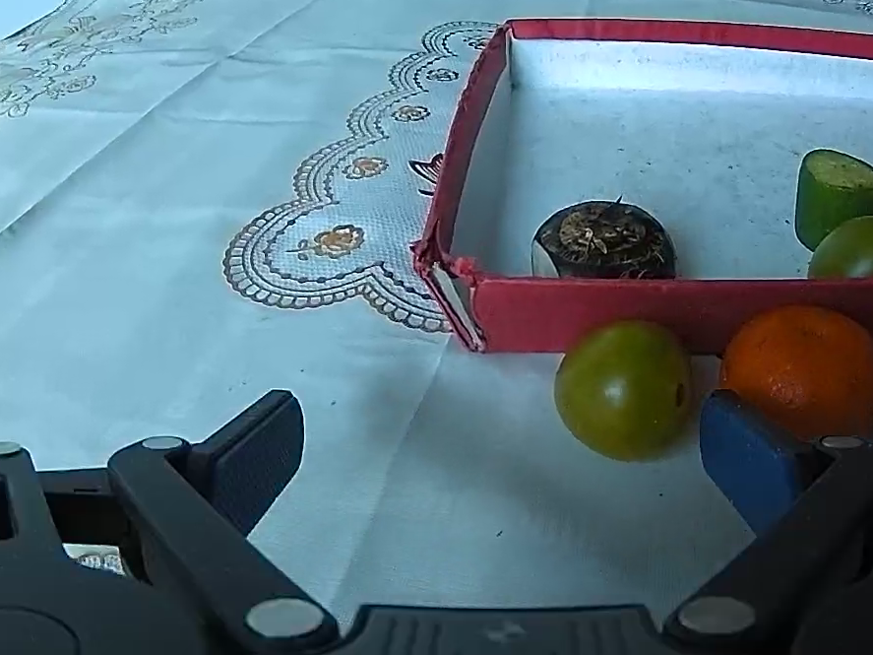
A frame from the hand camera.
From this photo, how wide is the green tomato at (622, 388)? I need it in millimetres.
around 32 millimetres
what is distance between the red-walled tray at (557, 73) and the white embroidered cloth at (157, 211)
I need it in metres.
around 0.194 metres
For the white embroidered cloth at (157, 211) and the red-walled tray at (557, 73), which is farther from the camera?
the red-walled tray
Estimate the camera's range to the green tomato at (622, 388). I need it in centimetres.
around 16.3 centimetres
